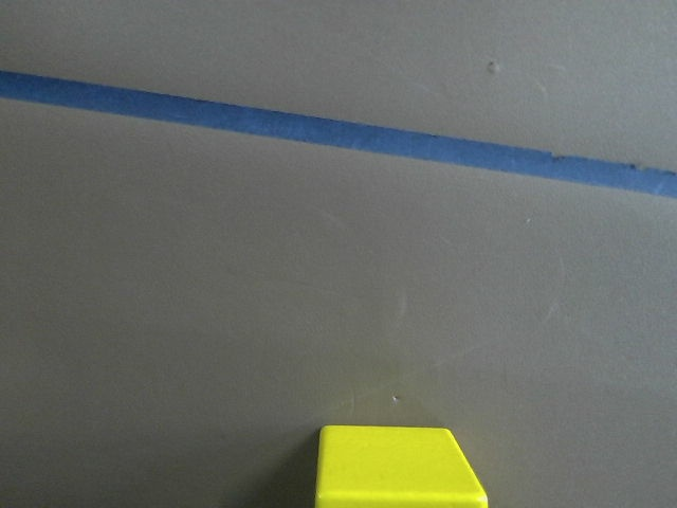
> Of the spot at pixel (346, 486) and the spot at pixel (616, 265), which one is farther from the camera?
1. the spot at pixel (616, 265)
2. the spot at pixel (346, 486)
1.
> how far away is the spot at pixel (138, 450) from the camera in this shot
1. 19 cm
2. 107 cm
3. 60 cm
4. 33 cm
1.
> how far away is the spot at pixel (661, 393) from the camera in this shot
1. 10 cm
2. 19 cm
2.
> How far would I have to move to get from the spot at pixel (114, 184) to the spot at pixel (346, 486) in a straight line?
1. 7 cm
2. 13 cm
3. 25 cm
2.
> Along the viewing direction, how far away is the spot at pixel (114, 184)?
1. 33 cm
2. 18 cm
2.
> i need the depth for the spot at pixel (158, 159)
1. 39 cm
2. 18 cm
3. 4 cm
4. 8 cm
2.
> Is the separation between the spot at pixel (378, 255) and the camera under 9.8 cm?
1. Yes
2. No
2.
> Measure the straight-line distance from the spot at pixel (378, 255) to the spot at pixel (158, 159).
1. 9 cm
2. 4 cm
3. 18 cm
1.
